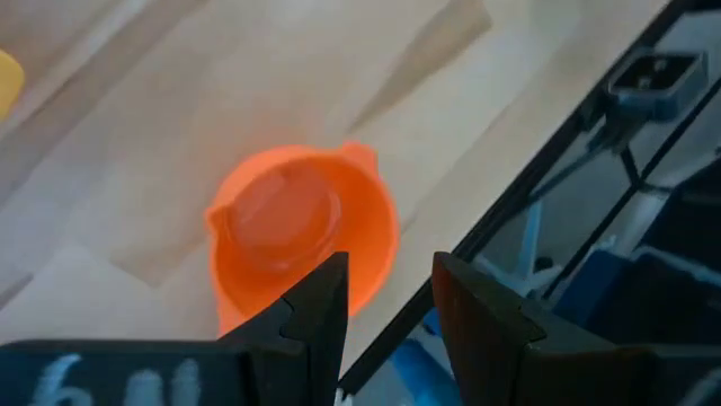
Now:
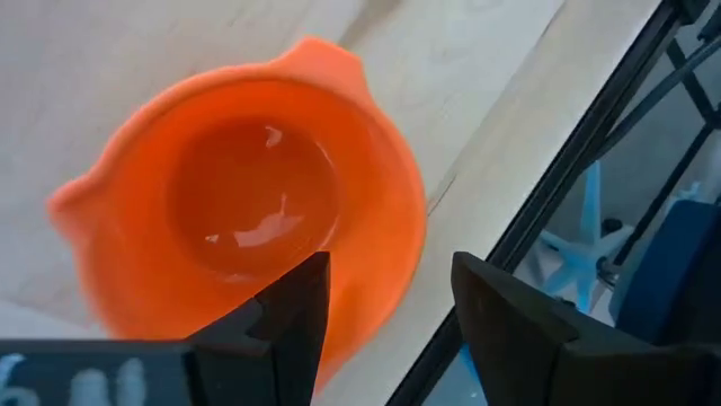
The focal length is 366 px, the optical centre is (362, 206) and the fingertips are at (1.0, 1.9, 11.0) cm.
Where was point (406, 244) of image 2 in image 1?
[383, 253]
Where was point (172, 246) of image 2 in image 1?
[235, 239]
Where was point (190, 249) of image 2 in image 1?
[242, 246]
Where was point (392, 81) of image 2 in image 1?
[386, 148]
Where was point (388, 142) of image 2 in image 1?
[380, 196]
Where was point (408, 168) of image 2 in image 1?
[390, 210]
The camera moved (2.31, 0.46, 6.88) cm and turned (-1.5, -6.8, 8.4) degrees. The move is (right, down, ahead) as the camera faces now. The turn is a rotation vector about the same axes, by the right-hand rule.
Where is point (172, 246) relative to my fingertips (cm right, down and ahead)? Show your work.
Same point in image 1: (235, 239)
Lens distortion: small
Corrected for the turn = (235, 239) rotated by (1.5, 6.8, -8.4) degrees = (287, 243)
Parallax in x = 287 - 172 = 115 px
Pixels from centre = 287 - 362 = -75 px
Depth = (focal length * move right - pixels from centre * move ahead) / parallax = (366 * 2.31 - (-75) * 6.88) / 115 = (845.46 - (-516)) / 115 = 1361.46 / 115 = 11.8 cm
Right of the camera = (x - centre x) * depth / focal length = (172 - 362) * 11.8 / 366 = -6.1 cm
Down from the camera = (y - centre y) * depth / focal length = (246 - 206) * 11.8 / 366 = 1.3 cm
Offset = (right, down, depth) - fingertips = (-6.1, 1.3, 11.8) - (1.0, 1.9, 11.0) = (-7.1, -0.6, 0.8) cm
Between the fingers? no
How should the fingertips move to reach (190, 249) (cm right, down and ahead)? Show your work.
Same point in image 1: (242, 246)
Lens distortion: small
Corrected for the turn = (242, 246) rotated by (1.5, 6.8, -8.4) degrees = (295, 249)
Parallax in x = 295 - 190 = 105 px
Pixels from centre = 295 - 362 = -67 px
Depth = (focal length * move right - pixels from centre * move ahead) / parallax = (366 * 2.31 - (-67) * 6.88) / 105 = (845.46 - (-460.96)) / 105 = 1306.42 / 105 = 12.4 cm
Right of the camera = (x - centre x) * depth / focal length = (190 - 362) * 12.4 / 366 = -5.8 cm
Down from the camera = (y - centre y) * depth / focal length = (249 - 206) * 12.4 / 366 = 1.5 cm
Offset = (right, down, depth) - fingertips = (-5.8, 1.5, 12.4) - (1.0, 1.9, 11.0) = (-6.8, -0.4, 1.4) cm
Between the fingers? no
